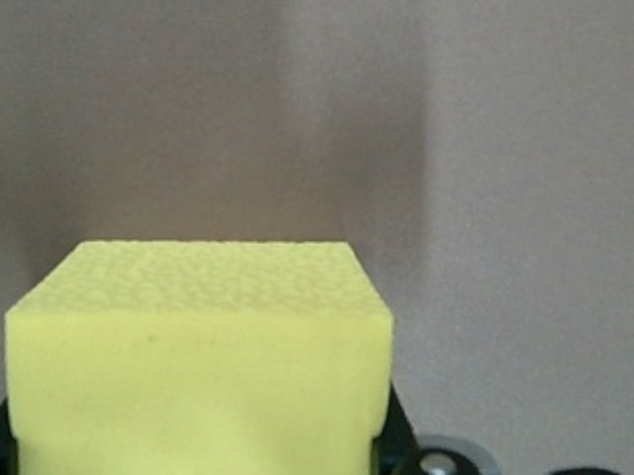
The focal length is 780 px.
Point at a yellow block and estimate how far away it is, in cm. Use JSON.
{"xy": [200, 385], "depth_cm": 12.0}
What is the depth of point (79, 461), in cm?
12.1
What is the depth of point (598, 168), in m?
0.179
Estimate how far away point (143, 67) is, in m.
0.172
